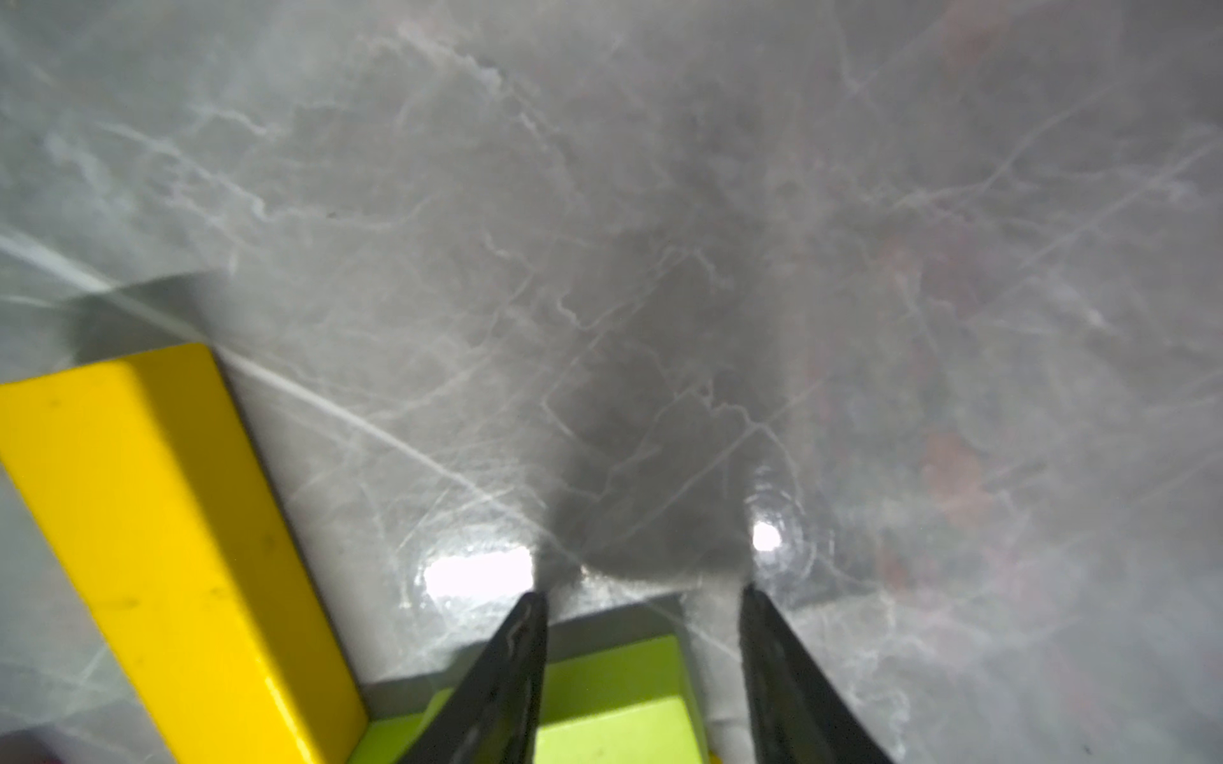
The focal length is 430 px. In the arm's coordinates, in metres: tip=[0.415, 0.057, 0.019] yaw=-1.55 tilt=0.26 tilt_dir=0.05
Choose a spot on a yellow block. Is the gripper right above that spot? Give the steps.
Yellow block: pixel (129, 459)
Going straight down, the gripper lands at: (628, 605)
Offset right in the picture ~ -0.087 m
Offset up in the picture ~ 0.040 m
Picture right, in the arm's axes = (cos(yaw), sin(yaw)) = (cos(-1.55), sin(-1.55)) = (0.021, -1.000)
Picture up, in the arm's axes = (-sin(yaw), cos(yaw)) = (1.000, 0.021)
Move = offset right * picture right + offset up * picture up = -0.087 * (0.021, -1.000) + 0.040 * (1.000, 0.021) = (0.038, 0.088) m
New position = tip + move = (0.415, 0.057) + (0.038, 0.088) = (0.453, 0.145) m
Length of the move = sqrt(0.038**2 + 0.088**2) = 0.096 m
Lined up (within 0.02 m)? 0.096 >= 0.02, so no
